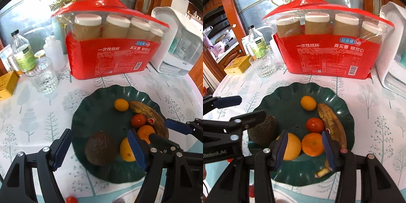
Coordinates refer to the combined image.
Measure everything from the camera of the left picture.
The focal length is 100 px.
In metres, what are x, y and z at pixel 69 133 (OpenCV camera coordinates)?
(-0.037, 0.037, 0.102)

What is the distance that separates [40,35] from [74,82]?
0.778 ft

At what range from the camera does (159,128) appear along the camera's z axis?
0.189 meters

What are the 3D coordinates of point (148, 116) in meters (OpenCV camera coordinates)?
(0.113, 0.035, 0.209)

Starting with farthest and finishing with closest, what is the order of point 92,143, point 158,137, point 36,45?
point 36,45
point 92,143
point 158,137

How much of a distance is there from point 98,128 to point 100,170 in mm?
94

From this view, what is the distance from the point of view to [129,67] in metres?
0.298

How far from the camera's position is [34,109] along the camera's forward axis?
229mm

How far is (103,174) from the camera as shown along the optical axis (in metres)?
0.150

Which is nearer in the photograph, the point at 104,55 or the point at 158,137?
the point at 158,137

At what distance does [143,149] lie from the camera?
0.074m

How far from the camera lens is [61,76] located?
0.978 feet

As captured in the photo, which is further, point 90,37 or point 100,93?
point 100,93

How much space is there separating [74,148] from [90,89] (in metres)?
0.169

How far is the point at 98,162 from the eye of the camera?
13.9cm

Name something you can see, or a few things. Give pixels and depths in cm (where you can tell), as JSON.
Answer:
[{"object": "tabletop", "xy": [29, 117], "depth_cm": 21.5}, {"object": "small red tomato", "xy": [71, 199]}]

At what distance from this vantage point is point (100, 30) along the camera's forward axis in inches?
6.54

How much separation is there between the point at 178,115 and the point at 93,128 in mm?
298
